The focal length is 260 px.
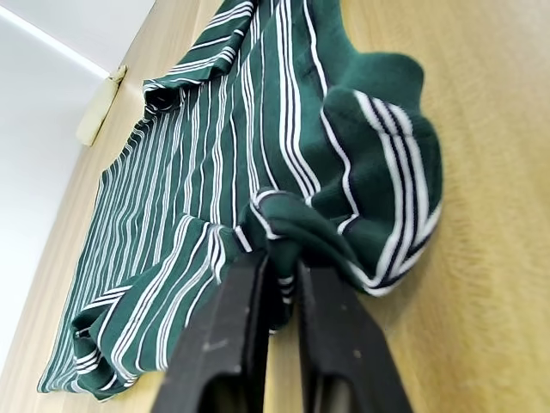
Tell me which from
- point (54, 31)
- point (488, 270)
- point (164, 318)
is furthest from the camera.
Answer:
point (54, 31)

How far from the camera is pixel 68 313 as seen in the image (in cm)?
34.0

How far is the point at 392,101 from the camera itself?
0.314 ft

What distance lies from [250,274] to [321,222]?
27 millimetres

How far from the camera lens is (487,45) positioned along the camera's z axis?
0.311 ft

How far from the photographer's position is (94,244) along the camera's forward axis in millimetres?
378

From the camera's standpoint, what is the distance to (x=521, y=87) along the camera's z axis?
0.084 metres

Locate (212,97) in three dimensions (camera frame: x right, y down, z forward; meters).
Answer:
(-0.063, -0.120, 0.249)

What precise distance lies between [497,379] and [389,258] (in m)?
0.041

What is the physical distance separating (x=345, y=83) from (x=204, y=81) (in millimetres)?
212

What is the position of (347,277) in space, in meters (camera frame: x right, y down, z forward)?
(0.022, 0.017, 0.082)

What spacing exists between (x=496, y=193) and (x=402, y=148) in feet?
0.103

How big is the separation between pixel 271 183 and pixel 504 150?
0.090 meters

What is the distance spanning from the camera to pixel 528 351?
6.7cm

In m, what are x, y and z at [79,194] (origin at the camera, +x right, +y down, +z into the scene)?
(-0.450, -0.064, 0.588)

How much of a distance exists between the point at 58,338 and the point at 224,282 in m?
0.396

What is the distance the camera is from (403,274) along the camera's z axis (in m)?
0.084

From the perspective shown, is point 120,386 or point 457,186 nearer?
point 457,186

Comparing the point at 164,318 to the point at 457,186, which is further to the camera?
the point at 164,318

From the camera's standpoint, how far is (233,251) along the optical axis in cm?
10.9

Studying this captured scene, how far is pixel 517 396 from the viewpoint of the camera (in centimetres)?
6.5

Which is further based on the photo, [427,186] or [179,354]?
[427,186]

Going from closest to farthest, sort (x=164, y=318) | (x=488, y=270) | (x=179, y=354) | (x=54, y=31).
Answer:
(x=179, y=354) → (x=488, y=270) → (x=164, y=318) → (x=54, y=31)
